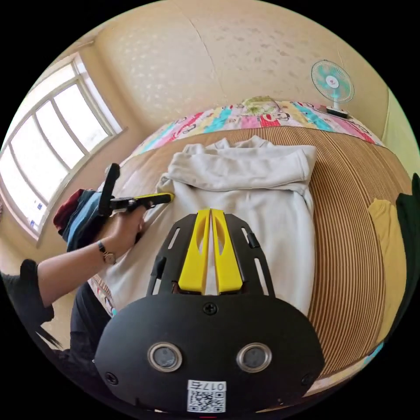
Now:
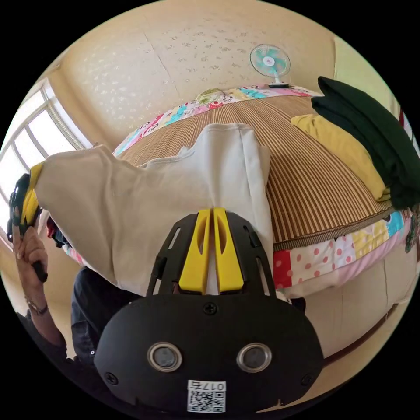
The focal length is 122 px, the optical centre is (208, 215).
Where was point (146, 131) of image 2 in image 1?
[181, 130]
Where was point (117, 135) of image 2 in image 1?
[151, 124]
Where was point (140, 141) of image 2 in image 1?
[173, 144]
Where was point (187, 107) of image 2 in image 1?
[232, 112]
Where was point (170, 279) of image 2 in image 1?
on the gripper
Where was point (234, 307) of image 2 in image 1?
on the gripper
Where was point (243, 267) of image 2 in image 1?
on the gripper
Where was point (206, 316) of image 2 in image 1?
on the gripper
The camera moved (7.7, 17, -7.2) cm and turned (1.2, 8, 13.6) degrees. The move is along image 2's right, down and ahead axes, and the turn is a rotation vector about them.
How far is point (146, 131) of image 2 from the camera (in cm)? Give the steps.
Match in image 1: (181, 130)
Lens distortion: too large to triangulate
Depth ~ 81.2 cm
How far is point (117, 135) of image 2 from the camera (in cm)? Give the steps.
Match in image 1: (151, 124)
Lens distortion: too large to triangulate
Depth ~ 120.8 cm
